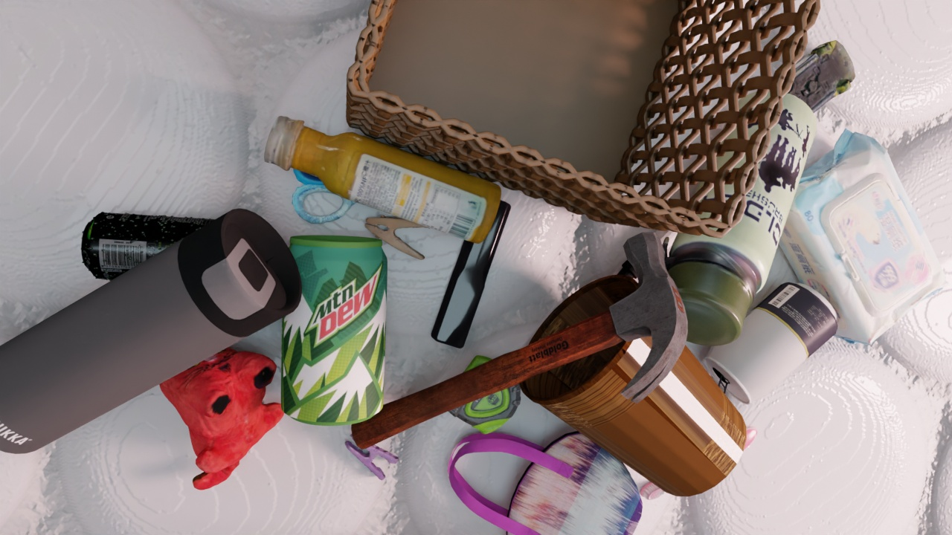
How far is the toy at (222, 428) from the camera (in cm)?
56.6
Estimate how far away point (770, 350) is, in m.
0.609
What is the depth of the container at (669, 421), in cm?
59.4
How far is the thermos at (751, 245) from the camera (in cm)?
56.1
